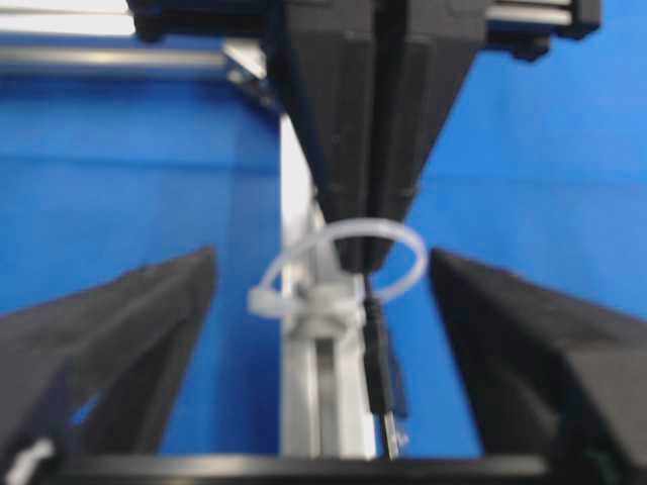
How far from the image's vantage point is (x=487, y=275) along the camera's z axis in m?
0.13

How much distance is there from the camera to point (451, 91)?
7.45 inches

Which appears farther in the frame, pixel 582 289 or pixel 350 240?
pixel 582 289

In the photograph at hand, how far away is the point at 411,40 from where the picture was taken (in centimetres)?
17.7

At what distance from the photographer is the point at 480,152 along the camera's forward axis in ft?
1.06

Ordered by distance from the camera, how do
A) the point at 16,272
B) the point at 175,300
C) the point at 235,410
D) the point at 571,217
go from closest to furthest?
the point at 175,300 < the point at 235,410 < the point at 16,272 < the point at 571,217

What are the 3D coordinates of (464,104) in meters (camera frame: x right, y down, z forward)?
(0.081, -0.072, 0.344)

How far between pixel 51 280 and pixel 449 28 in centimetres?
18.5

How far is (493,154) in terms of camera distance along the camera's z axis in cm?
32.4

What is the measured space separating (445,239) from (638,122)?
14.4 cm

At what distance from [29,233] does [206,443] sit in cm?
12.3

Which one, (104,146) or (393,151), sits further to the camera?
(104,146)

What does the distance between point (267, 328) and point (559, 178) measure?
0.544 ft

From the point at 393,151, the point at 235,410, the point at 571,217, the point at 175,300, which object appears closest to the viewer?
the point at 175,300

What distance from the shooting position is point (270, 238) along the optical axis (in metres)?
0.28

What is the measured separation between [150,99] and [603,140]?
0.24m

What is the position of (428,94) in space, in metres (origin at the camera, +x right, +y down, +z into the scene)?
(0.033, -0.042, 0.186)

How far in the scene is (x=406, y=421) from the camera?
0.24m

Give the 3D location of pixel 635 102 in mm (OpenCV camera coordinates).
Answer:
(179, -76, 355)

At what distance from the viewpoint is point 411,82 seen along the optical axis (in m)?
0.18

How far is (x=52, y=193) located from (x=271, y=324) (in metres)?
0.12

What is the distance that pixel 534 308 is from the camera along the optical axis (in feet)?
0.35

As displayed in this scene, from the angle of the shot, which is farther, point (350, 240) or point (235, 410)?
point (235, 410)
